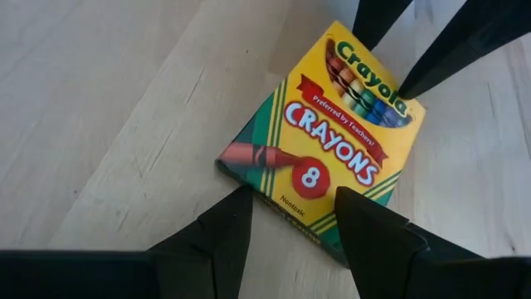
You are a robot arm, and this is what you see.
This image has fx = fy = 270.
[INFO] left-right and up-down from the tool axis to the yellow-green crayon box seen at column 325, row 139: 1 cm to the right; 2 cm up
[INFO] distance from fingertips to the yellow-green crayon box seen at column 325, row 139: 3 cm
